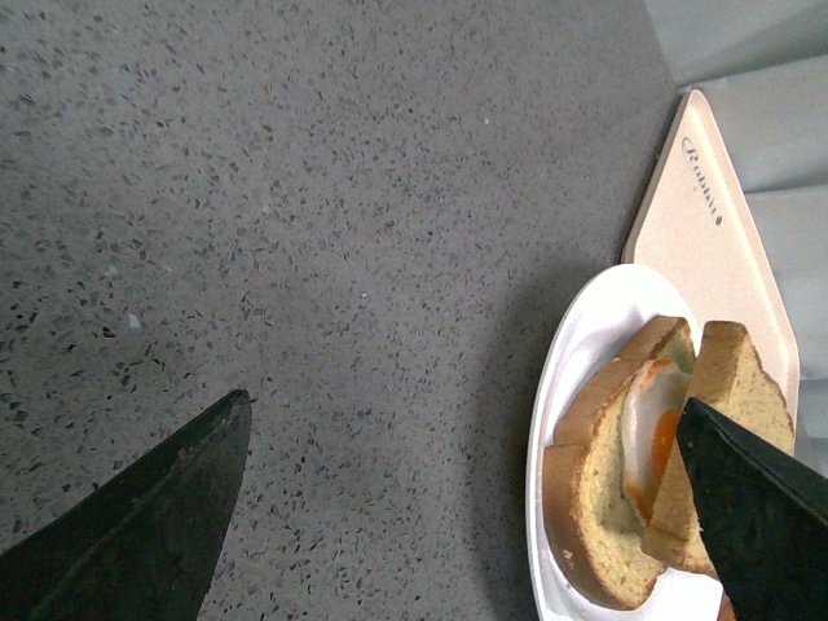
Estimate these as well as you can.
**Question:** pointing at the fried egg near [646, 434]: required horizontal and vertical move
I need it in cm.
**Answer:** Right by 10.7 cm, down by 10.9 cm

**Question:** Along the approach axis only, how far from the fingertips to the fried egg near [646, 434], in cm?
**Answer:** Roughly 11.6 cm

